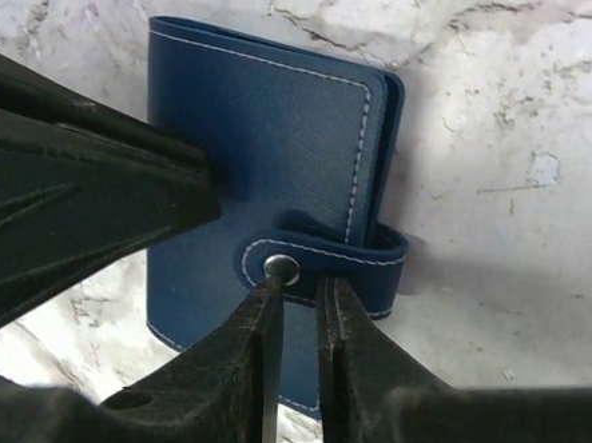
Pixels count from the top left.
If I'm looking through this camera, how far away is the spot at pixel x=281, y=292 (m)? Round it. Roughly 0.13m.
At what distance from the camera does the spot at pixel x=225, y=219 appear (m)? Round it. Roughly 0.17m.
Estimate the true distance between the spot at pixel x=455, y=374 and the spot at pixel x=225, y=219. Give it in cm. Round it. Roughly 8cm.
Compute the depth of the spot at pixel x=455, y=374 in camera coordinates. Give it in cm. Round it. Roughly 16cm.
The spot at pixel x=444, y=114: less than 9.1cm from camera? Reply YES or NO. NO.
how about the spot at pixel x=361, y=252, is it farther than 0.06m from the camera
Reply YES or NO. YES.
